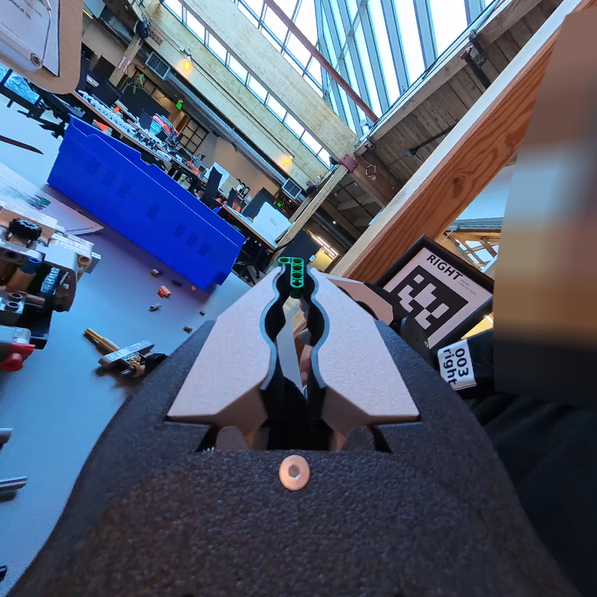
camera depth of the surface at (103, 162) = 14.2 inches
closer to viewer the surface at (23, 195) vs the surface at (391, 320) = The surface at (391, 320)
more distant: the surface at (32, 138) or the surface at (199, 440) = The surface at (32, 138)
the surface at (15, 233) camera range = 5.7 inches
the surface at (481, 286) observed depth = 22.9 inches
true distance the surface at (199, 440) to the surface at (32, 138) = 28.1 inches
the surface at (103, 162) ↔ the surface at (481, 286) distance = 29.8 inches
